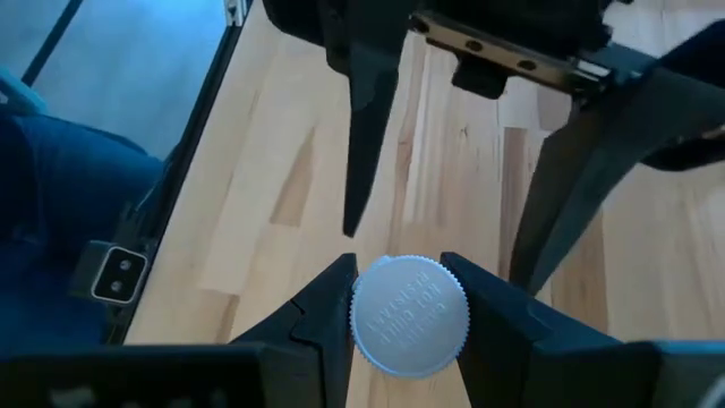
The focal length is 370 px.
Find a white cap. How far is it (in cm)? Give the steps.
Pixel: (409, 309)
Edges: (401, 375), (418, 256)
Apparent size = √((418 - 401)² + (375 - 256)²) = 120 px
Actual size ≈ 2.6 cm
Depth = focal length · actual size / apparent size = 370 · 2.6 / 120 = 8.0 cm
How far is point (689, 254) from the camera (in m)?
0.306
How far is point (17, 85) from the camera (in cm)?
147.8
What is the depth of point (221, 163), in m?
0.382
